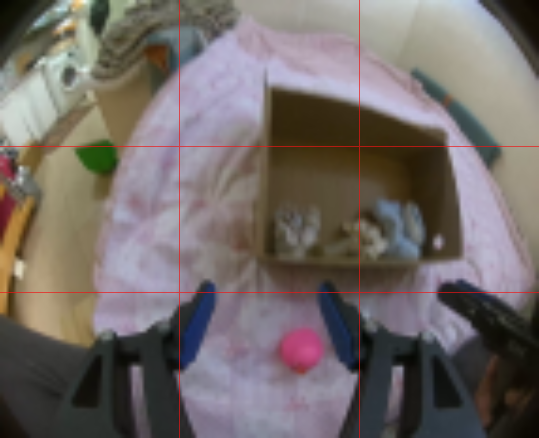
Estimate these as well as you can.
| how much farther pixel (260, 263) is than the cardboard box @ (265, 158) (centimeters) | 7.2 |
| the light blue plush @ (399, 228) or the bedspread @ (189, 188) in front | light blue plush |
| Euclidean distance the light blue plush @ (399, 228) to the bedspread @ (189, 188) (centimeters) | 30.5 |
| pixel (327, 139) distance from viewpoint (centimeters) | 28.1 |
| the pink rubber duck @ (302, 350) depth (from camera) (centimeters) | 17.7 |
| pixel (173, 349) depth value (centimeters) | 6.4 |
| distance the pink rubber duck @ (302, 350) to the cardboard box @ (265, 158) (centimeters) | 18.5 |
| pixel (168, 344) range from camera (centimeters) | 6.6 |
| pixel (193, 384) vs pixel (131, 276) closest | pixel (193, 384) |
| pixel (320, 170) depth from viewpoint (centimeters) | 29.1 |
